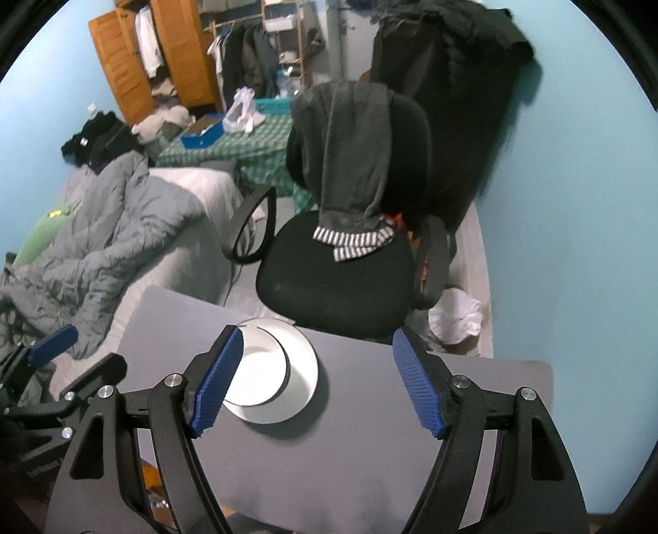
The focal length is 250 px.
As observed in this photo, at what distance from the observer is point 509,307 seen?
1.949ft

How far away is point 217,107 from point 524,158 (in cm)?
214.6

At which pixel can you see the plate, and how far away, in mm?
(302, 370), 367 mm

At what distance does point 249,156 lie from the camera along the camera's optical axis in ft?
4.458

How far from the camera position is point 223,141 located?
4.533 ft

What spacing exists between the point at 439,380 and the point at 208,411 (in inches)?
3.25

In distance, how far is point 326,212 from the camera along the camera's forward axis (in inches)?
32.79

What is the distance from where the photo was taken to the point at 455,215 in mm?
1051

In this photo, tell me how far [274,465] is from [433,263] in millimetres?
533

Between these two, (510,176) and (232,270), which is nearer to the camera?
(510,176)

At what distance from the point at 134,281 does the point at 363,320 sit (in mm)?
850

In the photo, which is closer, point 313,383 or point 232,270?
point 313,383

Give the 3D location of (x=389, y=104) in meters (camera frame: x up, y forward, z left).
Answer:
(0.429, 0.553, -0.181)

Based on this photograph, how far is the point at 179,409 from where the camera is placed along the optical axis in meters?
0.063

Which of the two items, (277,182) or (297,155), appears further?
(277,182)

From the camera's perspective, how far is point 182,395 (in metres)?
0.070

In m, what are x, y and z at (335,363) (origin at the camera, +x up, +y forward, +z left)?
(-0.162, 0.406, -0.026)

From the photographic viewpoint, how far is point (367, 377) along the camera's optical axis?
390mm

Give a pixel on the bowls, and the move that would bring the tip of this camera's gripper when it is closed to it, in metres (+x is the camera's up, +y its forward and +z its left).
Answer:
(257, 378), offset (-0.104, 0.163, 0.080)
